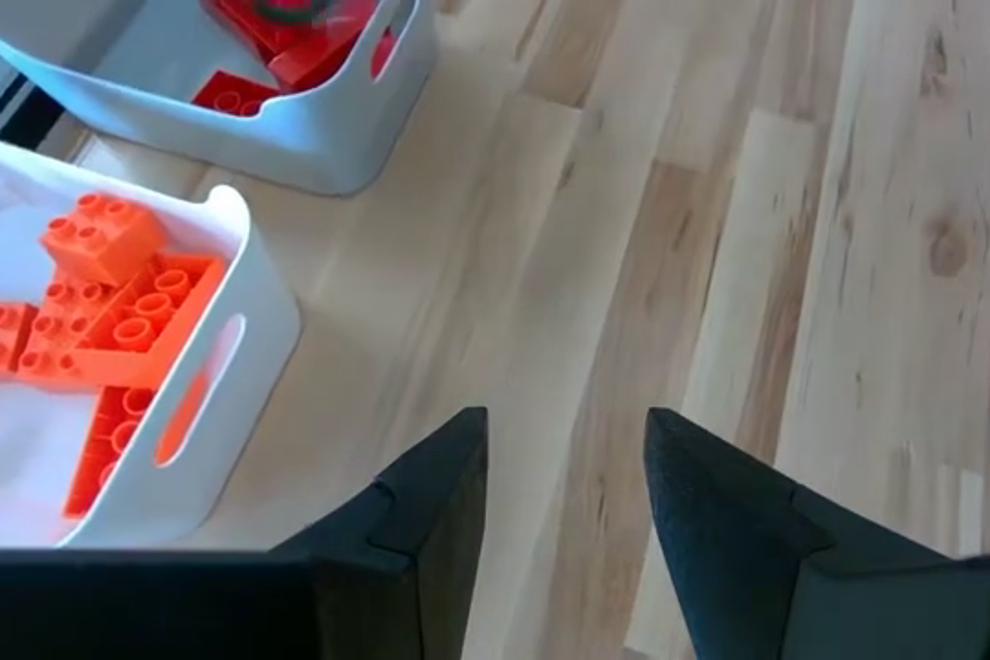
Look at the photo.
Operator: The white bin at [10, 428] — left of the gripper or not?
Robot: Yes.
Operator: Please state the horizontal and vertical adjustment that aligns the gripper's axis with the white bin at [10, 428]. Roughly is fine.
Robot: Move 23 centimetres to the left and 7 centimetres down.
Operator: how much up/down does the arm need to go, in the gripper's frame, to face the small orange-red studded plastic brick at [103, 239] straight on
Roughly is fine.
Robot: Up 1 centimetre.
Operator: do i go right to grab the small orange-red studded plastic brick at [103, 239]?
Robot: No.
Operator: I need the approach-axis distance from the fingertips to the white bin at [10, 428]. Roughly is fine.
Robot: 13 centimetres.
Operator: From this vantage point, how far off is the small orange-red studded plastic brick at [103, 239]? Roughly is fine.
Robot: 24 centimetres.
